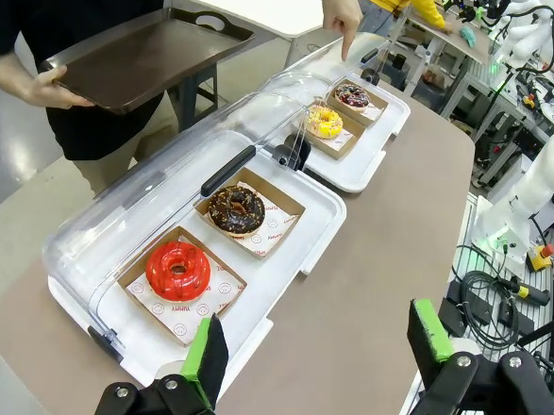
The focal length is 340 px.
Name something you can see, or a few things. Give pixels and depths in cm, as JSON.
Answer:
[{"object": "red donut", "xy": [177, 270], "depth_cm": 49.4}]

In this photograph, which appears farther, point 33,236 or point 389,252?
point 33,236

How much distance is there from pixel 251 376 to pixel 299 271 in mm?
213

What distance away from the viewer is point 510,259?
3.310 ft

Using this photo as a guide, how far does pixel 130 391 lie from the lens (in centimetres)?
9.1

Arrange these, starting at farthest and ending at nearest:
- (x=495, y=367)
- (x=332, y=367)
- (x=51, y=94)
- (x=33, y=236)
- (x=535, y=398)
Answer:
(x=33, y=236), (x=332, y=367), (x=51, y=94), (x=495, y=367), (x=535, y=398)

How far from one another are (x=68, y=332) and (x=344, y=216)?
54.2cm

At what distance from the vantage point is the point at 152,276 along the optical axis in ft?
1.510

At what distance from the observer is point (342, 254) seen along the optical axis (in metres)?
0.663

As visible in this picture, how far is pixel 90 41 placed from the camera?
0.473 metres

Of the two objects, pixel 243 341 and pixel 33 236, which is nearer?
pixel 243 341

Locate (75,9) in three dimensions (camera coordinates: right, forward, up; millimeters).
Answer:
(-334, 433, 332)

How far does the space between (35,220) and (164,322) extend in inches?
50.10

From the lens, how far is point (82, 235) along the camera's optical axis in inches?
18.76

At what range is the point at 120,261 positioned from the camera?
1.583 feet

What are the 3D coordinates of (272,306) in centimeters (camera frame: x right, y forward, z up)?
(-0.7, 51.6, -15.3)

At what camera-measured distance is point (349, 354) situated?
52.9 centimetres

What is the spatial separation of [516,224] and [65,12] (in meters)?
1.321
